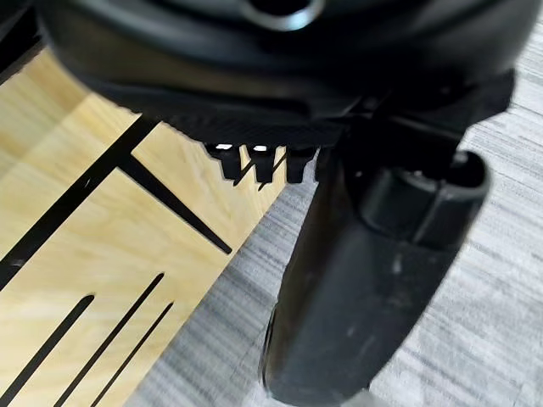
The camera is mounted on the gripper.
**Question:** Tell me how far into the scene the point at (505,245) sits, measured from the camera. Measure in millimeters.
**Answer:** 608

**Question:** How far off is the point at (489,377) from whoever took this picture? Measure in millimeters.
**Answer:** 516

**Question:** Is the distance from the camera to the point at (99,185) greater than the distance to the point at (351,109)? Write 1 for yes and 0 for no.
**Answer:** 1

**Question:** Could you estimate how far the point at (184,114) is from the camera? Measure in millimeters.
**Answer:** 62

**Question:** Is the point at (520,354) out past 400 mm from the camera? Write 1 for yes and 0 for no.
**Answer:** 1

**Question:** Can you estimate how far the point at (489,377) is from the point at (505,245)? Measure in millimeters.
**Answer:** 291

**Question:** If I'm looking through this camera, how far away is the point at (487,359)? Measure in millimeters.
**Answer:** 528

**Question:** Give me the direct distance from the point at (520,354) to the point at (99,185). Measure in millimeters.
**Answer:** 773

